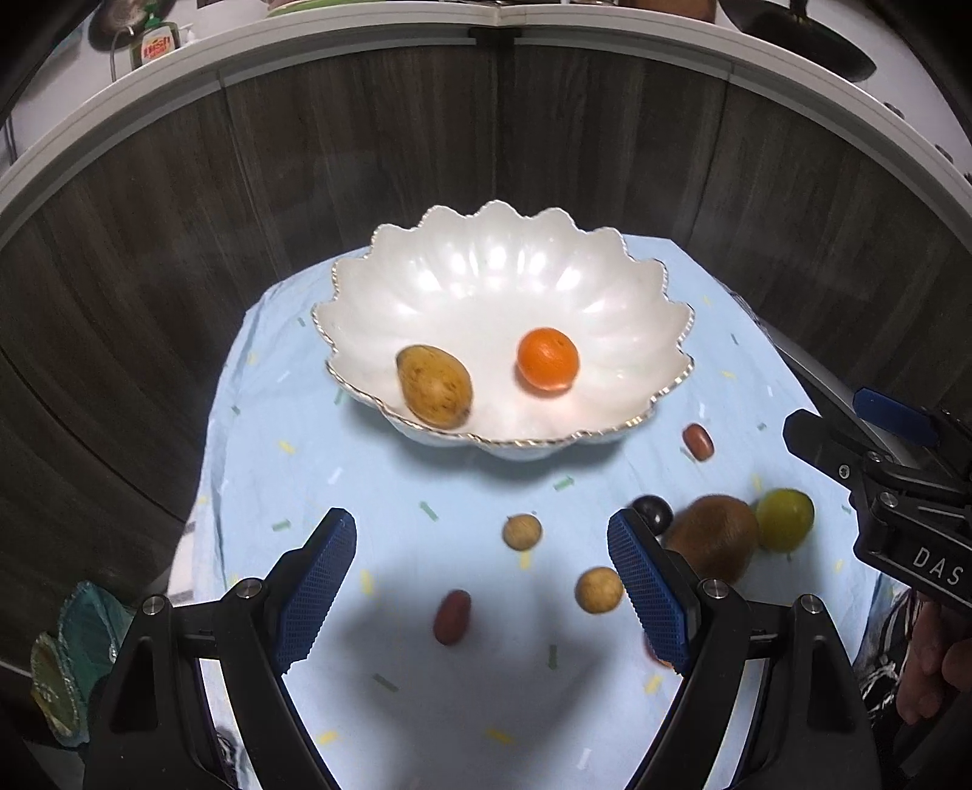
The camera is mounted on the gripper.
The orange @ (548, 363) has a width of 4cm.
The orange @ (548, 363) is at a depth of 25cm.
